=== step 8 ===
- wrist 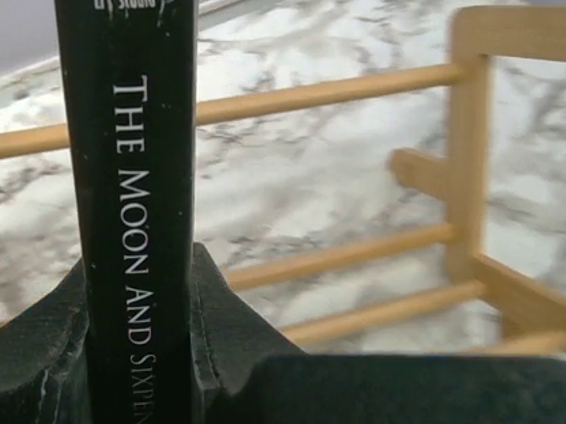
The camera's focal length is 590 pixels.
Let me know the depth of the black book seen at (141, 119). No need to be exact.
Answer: around 71 mm
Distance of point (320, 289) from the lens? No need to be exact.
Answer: around 461 mm
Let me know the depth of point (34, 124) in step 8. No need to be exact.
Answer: around 459 mm
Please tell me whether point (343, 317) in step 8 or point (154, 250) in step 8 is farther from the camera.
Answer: point (343, 317) in step 8
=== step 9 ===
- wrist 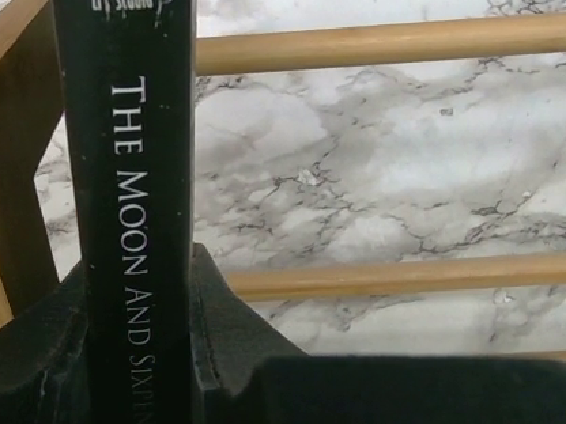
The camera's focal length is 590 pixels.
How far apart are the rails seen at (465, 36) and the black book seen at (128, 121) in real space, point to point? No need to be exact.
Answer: around 189 mm
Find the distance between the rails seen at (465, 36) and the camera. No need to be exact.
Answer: around 230 mm
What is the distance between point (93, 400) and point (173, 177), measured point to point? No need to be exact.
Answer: around 42 mm
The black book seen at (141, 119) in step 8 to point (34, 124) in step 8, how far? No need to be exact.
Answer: around 435 mm
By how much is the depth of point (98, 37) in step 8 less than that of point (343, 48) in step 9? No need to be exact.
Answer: 161 mm
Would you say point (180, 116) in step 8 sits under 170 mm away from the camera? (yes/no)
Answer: yes
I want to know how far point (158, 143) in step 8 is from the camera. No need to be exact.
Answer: around 73 mm
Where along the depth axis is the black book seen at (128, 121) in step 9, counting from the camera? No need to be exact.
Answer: around 71 mm
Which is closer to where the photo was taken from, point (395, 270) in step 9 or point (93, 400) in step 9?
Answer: point (93, 400) in step 9
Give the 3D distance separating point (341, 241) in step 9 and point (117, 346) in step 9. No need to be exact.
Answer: around 257 mm
